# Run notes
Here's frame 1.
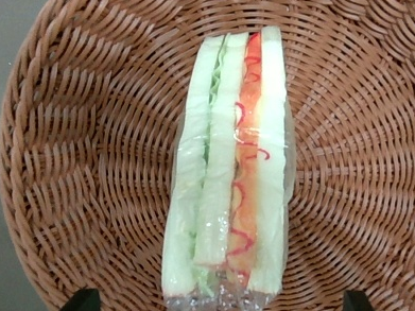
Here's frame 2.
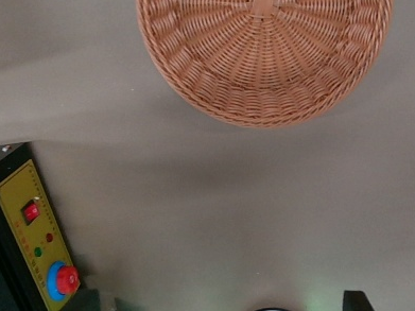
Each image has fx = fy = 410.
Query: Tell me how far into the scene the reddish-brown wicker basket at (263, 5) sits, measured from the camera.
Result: 51 cm.
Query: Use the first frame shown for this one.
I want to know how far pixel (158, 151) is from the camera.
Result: 27 cm.
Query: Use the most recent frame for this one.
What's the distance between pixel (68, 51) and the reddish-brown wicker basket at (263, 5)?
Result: 27 cm.
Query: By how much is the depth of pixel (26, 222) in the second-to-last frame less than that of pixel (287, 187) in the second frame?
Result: 36 cm.
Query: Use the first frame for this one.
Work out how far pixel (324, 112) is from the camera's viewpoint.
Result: 25 cm.
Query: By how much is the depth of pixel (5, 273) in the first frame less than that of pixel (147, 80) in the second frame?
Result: 26 cm.
